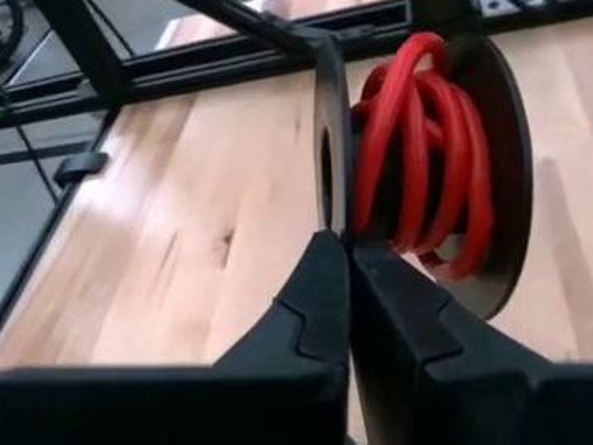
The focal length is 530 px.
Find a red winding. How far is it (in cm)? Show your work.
Location: (414, 104)
Opposite edges: (358, 156), (488, 156)
Size in the image = 488 - 358 = 130 px
True size ~ 2.9 cm
Distance = focal length * true size / size in the image = 530 * 2.9 / 130 = 11.8 cm
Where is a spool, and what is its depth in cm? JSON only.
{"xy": [506, 257], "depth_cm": 11.1}
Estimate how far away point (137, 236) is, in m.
0.44
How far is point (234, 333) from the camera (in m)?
0.35
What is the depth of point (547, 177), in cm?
35.7
